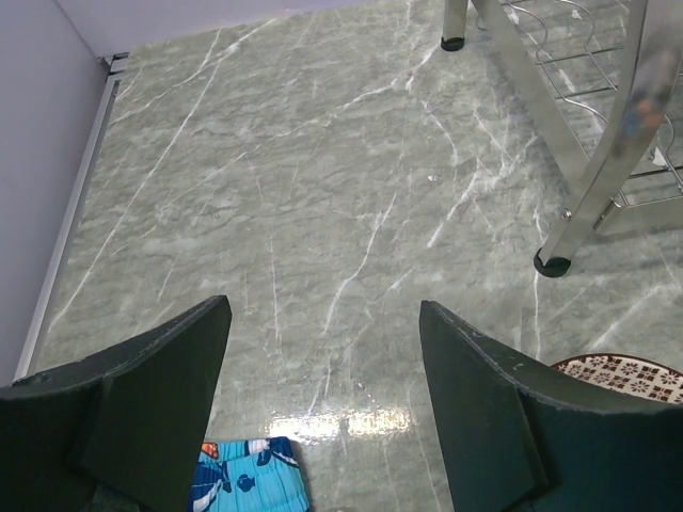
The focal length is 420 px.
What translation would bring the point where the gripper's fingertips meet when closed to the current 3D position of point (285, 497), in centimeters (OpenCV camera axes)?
(-2.5, 11.8, 8.7)

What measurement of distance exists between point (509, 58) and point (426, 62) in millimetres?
114

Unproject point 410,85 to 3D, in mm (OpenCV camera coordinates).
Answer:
(69, -169, 407)

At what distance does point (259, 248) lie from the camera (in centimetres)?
34.2

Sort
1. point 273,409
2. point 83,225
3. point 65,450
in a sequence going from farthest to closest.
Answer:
point 83,225 > point 273,409 > point 65,450

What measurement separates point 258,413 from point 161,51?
1.455 feet

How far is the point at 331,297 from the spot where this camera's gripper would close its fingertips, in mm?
163

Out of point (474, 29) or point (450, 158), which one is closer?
point (450, 158)

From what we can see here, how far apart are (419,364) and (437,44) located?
1.093 ft

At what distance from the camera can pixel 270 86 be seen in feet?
1.43

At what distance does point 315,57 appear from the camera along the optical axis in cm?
44.9

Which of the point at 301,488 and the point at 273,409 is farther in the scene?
the point at 273,409

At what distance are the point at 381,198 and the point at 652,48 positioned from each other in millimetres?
209

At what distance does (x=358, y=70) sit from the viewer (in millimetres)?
428

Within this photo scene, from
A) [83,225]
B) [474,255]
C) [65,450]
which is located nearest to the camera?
[65,450]

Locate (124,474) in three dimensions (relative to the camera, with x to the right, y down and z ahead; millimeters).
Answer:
(-41, 41, 79)

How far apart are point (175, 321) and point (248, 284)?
21.2cm

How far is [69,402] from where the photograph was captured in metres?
0.06

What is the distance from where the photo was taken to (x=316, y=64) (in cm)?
44.3

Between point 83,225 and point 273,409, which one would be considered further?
point 83,225

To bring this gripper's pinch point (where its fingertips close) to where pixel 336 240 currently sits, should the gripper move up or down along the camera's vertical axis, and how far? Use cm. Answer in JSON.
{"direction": "up", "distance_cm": 3.2}

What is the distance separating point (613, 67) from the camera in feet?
1.25

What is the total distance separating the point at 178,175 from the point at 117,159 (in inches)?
3.05

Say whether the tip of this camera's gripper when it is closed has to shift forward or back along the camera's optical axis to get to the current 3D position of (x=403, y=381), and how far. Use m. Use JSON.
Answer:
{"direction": "forward", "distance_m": 0.126}

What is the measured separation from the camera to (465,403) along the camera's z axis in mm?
95

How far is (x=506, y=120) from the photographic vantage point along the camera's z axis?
368 mm

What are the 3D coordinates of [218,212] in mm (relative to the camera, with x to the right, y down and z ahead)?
(-107, -40, 366)
